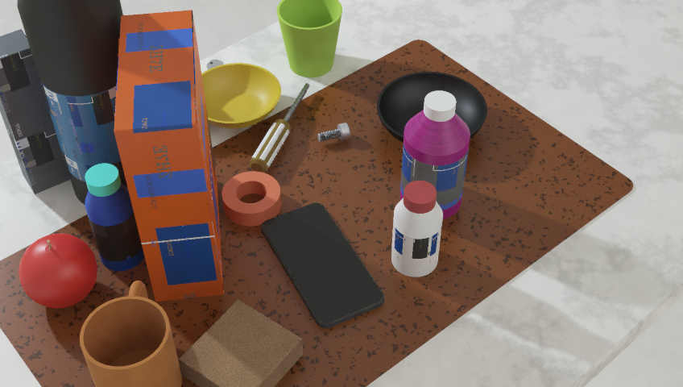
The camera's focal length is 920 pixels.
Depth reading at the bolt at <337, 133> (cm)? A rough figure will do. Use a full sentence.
The distance from the camera to the bolt at <337, 133> is 102 centimeters.
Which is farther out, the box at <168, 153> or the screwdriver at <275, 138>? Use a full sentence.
Checking the box at <168, 153> against the screwdriver at <275, 138>, the farther from the camera turns out to be the screwdriver.
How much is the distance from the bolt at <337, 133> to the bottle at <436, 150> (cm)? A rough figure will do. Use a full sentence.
The segment joining the bolt at <337, 133> and the bottle at <436, 150> has a length of 17 centimeters.
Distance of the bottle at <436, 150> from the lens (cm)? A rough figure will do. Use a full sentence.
Relative to the camera, the bottle at <436, 150> sits at a depth of 87 centimeters.
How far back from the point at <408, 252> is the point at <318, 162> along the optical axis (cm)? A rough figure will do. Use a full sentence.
In this image, the point at <318, 162> is behind the point at <408, 252> by roughly 13 centimeters.
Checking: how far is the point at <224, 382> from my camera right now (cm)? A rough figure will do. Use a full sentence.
Looking through the camera, the point at <224, 382> is about 78 centimeters away.
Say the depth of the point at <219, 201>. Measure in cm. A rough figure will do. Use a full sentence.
The picture puts the point at <219, 201> at a depth of 96 centimeters.
